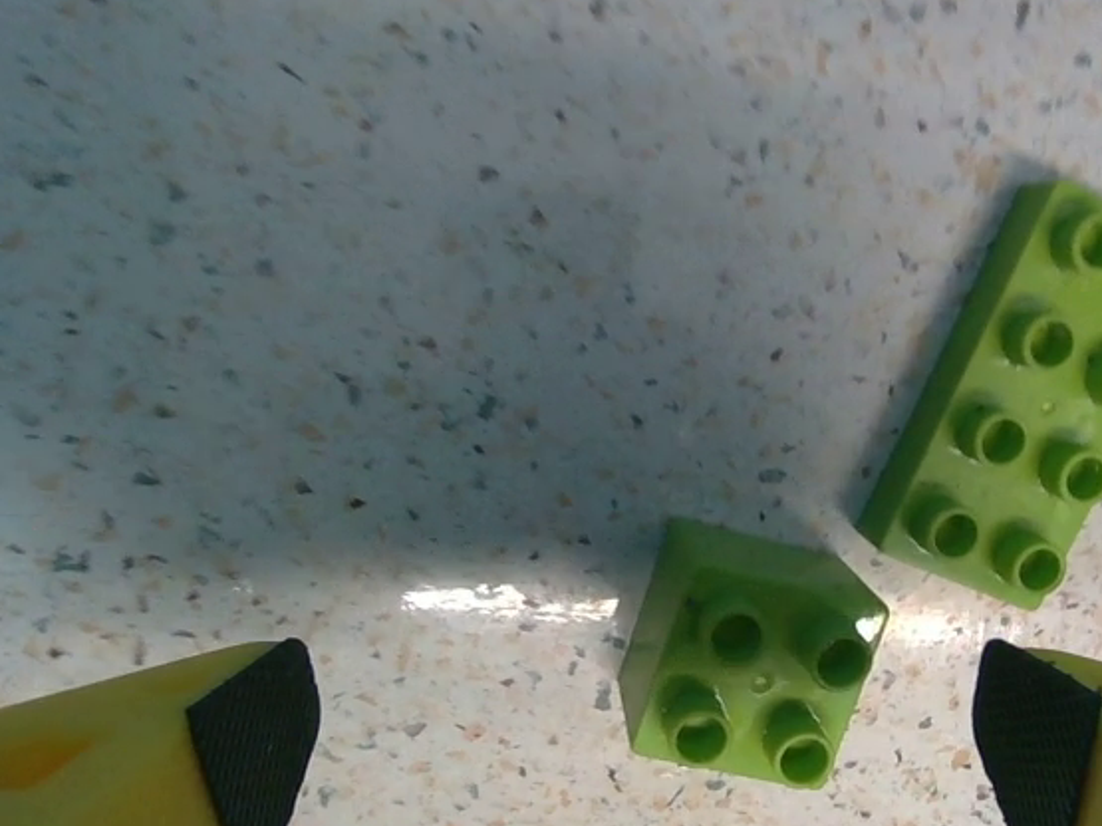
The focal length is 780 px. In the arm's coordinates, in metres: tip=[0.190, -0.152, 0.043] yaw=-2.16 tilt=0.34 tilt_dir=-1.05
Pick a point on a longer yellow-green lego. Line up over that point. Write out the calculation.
Longer yellow-green lego: pixel (1045, 396)
Going straight down, the gripper lands at: (614, 573)
Offset right in the picture: about 0.067 m
Offset up in the picture: about 0.029 m
Picture right, in the arm's axes = (cos(yaw), sin(yaw)) = (cos(-2.16), sin(-2.16)) = (-0.556, -0.831)
Picture up, in the arm's axes = (-sin(yaw), cos(yaw)) = (0.831, -0.556)
Move = offset right * picture right + offset up * picture up = 0.067 * (-0.556, -0.831) + 0.029 * (0.831, -0.556) = (-0.013, -0.072) m
Goal = tip + move = (0.190, -0.152) + (-0.013, -0.072) = (0.177, -0.224) m
Length of the move = sqrt((-0.013)^2 + (-0.072)^2) = 0.073 m
Lined up before moving (within 0.02 m)? 0.073 >= 0.02, so no
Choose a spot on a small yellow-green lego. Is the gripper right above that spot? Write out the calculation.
Small yellow-green lego: pixel (755, 678)
Going straight down, the gripper lands at: (614, 573)
Offset right in the picture: about 0.019 m
Offset up in the picture: about -0.010 m
Picture right, in the arm's axes = (cos(yaw), sin(yaw)) = (cos(-2.16), sin(-2.16)) = (-0.556, -0.831)
Picture up, in the arm's axes = (-sin(yaw), cos(yaw)) = (0.831, -0.556)
Move = offset right * picture right + offset up * picture up = 0.019 * (-0.556, -0.831) + (-0.010) * (0.831, -0.556) = (-0.019, -0.010) m
Goal = tip + move = (0.190, -0.152) + (-0.019, -0.010) = (0.171, -0.162) m
Length of the move = sqrt((-0.019)^2 + (-0.010)^2) = 0.021 m
Lined up (within 0.02 m)? 0.021 >= 0.02, so no
